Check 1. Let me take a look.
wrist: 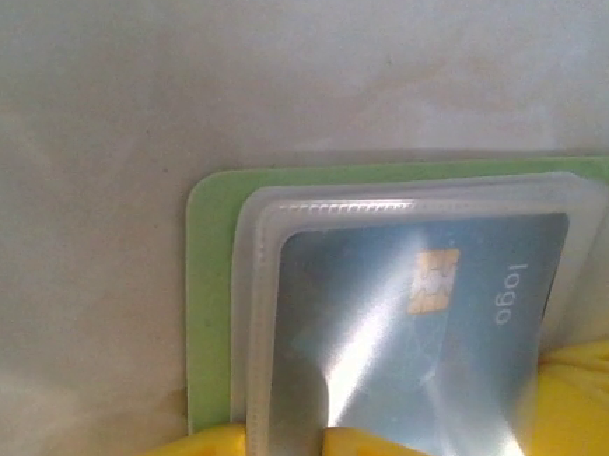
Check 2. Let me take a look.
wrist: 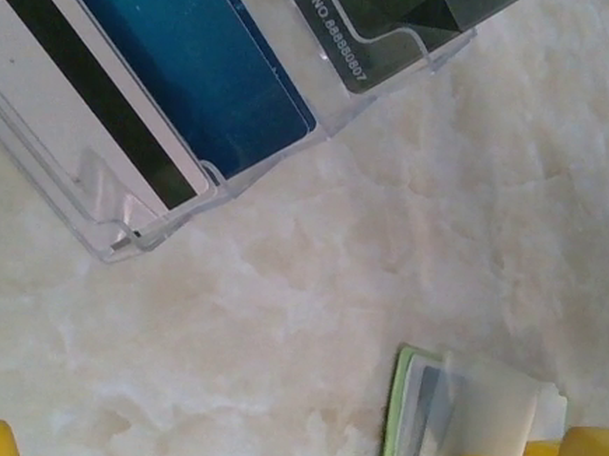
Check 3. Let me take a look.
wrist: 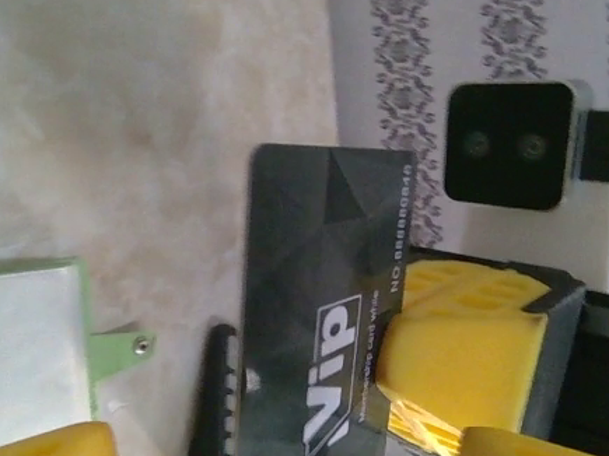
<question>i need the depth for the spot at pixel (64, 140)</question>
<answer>0.268 m</answer>
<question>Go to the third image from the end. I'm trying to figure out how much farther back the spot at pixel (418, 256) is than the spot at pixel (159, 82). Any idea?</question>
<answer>0.021 m</answer>
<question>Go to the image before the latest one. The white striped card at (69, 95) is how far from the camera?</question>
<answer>0.157 m</answer>
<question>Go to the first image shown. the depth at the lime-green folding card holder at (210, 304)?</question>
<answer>0.081 m</answer>
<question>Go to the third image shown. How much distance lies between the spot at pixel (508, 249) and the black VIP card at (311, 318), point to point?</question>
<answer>0.129 m</answer>
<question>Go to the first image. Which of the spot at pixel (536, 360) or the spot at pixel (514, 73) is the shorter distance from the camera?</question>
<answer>the spot at pixel (514, 73)</answer>
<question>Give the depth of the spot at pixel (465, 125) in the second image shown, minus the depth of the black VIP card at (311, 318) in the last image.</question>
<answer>0.219 m</answer>
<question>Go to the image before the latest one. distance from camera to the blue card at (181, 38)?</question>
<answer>0.150 m</answer>
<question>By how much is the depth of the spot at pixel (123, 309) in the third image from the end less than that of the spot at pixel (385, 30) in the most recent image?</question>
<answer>0.644 m</answer>
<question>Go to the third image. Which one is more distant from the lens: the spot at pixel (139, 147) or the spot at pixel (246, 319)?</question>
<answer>the spot at pixel (139, 147)</answer>
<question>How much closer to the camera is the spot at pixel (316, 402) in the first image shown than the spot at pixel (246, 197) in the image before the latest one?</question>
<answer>0.135 m</answer>
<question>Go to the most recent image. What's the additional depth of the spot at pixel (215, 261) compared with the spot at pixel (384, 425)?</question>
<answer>0.266 m</answer>
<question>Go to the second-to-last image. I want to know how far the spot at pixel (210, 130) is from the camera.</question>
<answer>0.160 m</answer>
